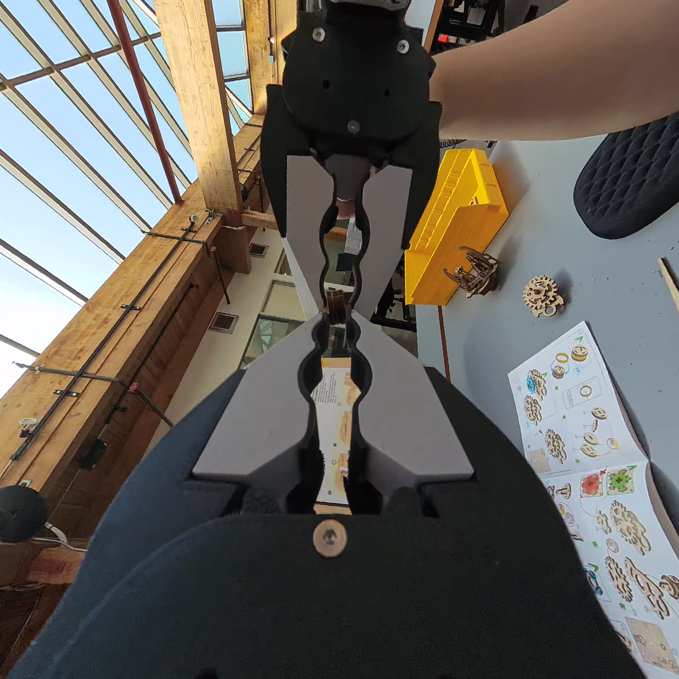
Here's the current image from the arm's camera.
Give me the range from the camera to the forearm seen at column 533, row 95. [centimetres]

20.2

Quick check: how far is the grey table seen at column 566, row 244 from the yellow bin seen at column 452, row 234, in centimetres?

20.6

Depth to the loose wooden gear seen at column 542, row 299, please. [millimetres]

378

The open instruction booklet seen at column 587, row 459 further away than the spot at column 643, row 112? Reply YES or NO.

YES

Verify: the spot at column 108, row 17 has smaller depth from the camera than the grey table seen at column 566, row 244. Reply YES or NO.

NO

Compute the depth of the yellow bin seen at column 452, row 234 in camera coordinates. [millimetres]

550

